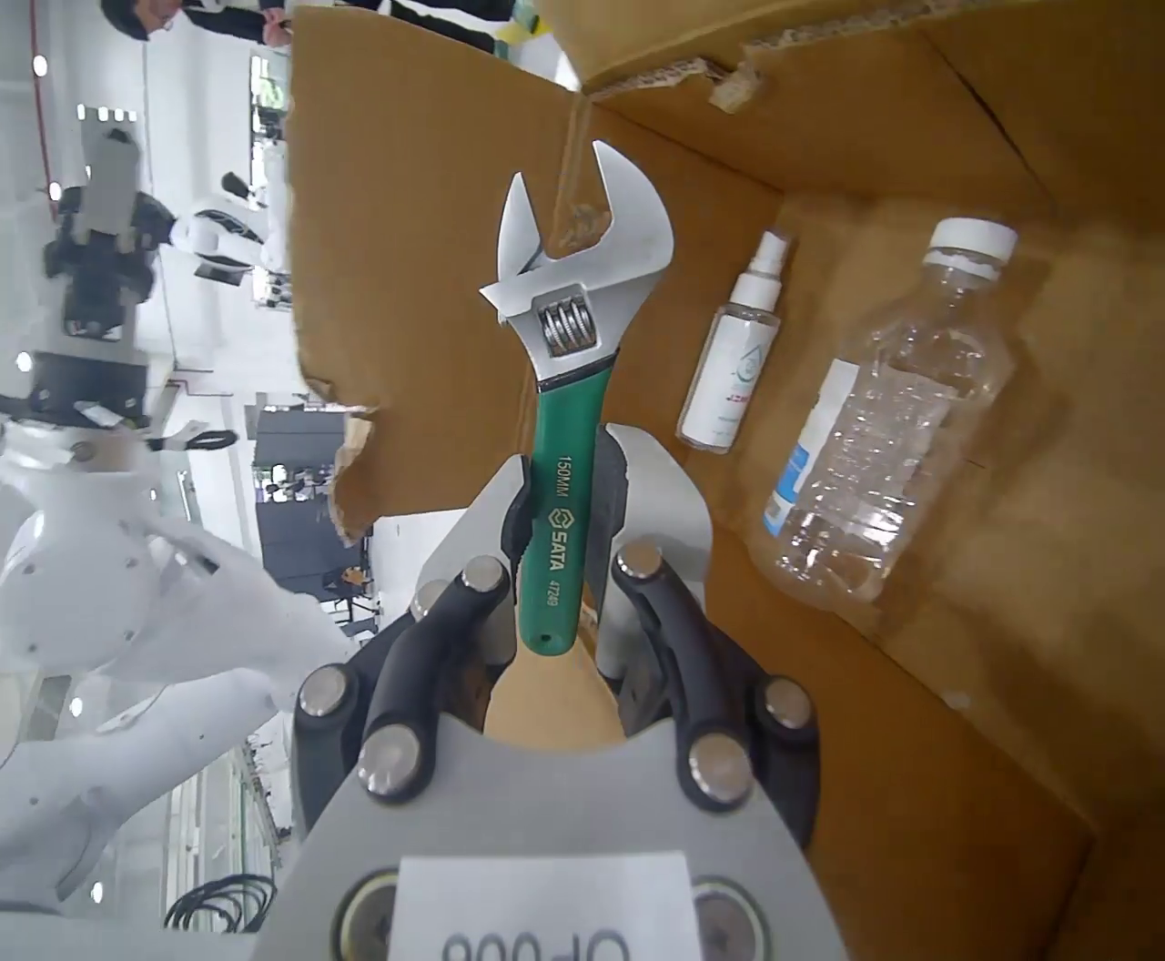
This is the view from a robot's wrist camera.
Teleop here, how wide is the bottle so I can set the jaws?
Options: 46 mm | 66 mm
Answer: 66 mm
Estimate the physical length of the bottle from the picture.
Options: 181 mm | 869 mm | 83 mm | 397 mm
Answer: 181 mm
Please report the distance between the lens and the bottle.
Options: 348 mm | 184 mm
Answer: 184 mm
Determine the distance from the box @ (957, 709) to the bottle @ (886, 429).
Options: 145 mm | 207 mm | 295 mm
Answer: 145 mm
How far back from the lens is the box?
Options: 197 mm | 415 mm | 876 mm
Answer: 197 mm
